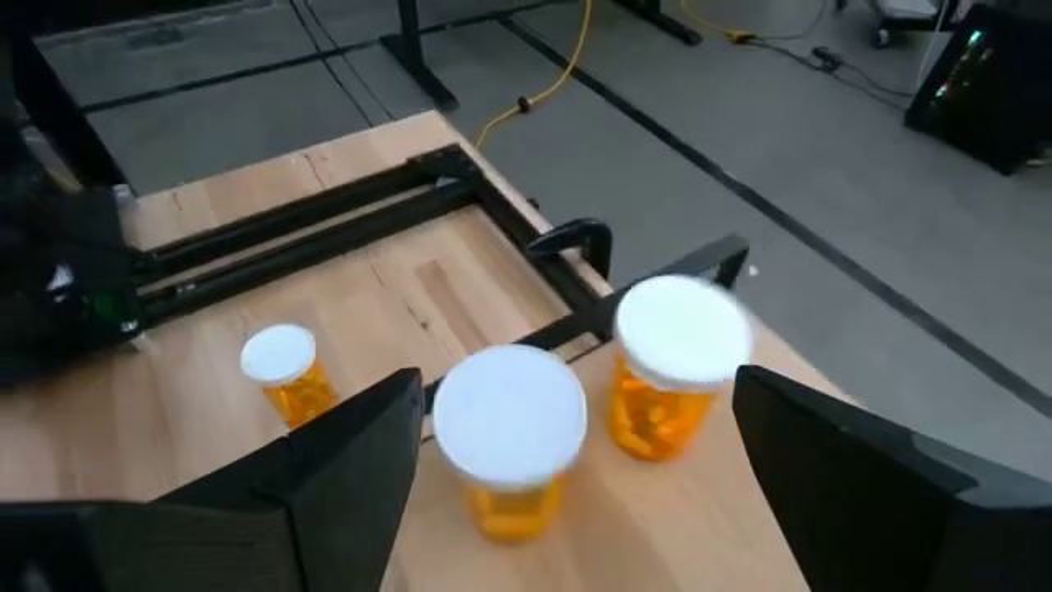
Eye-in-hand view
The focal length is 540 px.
<question>Can I get the width of the round white cap located at (280, 351) in inches?</question>
<answer>1.8</answer>
<question>how far away is the round white cap located at (280, 351) from the stray bottle located at (681, 321)
In inches, please.</question>
<answer>10.7</answer>
